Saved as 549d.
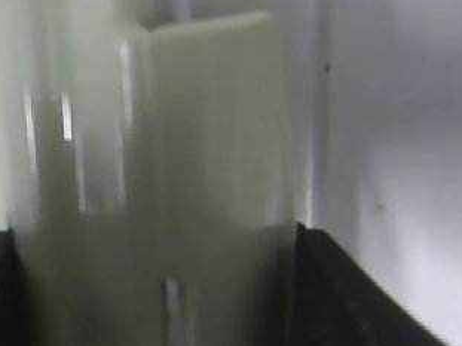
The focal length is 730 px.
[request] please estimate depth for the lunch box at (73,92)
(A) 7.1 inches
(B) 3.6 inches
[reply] (B)
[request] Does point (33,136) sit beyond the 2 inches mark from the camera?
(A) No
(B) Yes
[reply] (B)
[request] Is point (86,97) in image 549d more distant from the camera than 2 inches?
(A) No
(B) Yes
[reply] (B)
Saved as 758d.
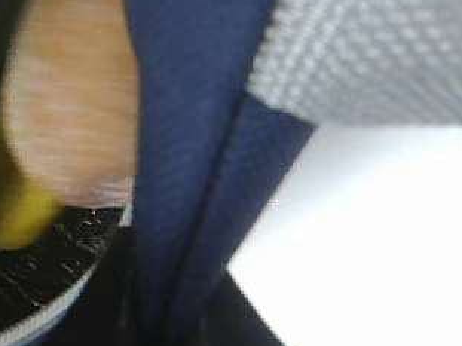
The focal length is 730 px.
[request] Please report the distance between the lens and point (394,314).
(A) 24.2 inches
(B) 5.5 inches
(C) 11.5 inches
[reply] (C)
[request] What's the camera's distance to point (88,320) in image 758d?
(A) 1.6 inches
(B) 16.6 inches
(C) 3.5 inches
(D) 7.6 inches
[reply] (C)
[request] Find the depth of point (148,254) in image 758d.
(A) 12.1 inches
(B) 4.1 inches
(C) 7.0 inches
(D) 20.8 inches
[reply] (B)
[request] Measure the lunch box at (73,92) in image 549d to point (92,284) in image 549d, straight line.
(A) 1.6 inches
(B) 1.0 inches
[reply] (B)
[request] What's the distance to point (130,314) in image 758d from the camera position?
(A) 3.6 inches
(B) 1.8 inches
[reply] (A)
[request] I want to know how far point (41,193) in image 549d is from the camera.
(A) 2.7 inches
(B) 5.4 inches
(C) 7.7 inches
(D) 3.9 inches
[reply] (D)
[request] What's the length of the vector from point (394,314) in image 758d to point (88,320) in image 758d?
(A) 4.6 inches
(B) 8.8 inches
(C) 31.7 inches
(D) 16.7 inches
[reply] (B)
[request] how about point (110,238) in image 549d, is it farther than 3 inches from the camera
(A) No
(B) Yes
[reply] (B)
